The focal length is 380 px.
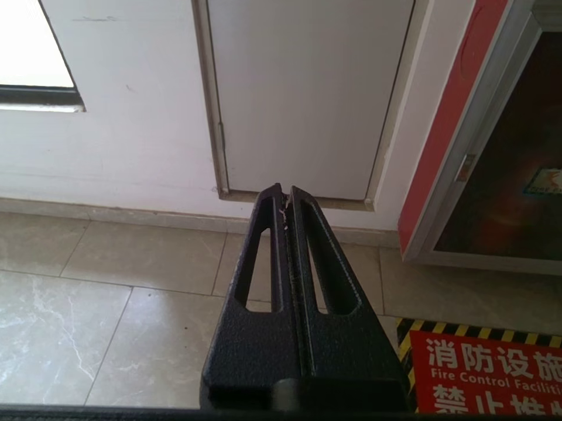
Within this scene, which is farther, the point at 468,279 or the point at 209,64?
the point at 468,279

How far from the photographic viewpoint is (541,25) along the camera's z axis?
0.72 m

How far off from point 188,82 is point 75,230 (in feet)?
2.78

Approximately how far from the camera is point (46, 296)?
4.203 feet

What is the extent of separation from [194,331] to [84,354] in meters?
0.36

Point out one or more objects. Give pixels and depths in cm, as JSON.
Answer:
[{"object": "red floor sign", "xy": [502, 374], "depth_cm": 115.9}]

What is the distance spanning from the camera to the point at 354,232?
1.44 metres

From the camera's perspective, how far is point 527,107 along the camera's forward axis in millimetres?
835

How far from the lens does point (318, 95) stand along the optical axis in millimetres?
1083

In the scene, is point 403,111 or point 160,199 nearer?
point 403,111

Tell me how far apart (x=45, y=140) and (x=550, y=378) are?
1.77 metres

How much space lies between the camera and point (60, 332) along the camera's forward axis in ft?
3.92

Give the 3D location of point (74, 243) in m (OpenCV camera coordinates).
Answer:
(-0.825, 0.131, 1.440)

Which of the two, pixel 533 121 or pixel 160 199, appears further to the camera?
pixel 160 199

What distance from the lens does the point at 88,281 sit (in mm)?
1326

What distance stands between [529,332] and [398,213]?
1.786 feet

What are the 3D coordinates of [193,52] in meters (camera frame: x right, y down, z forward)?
(-0.234, -0.419, 0.987)

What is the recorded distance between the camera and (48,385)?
3.555 feet
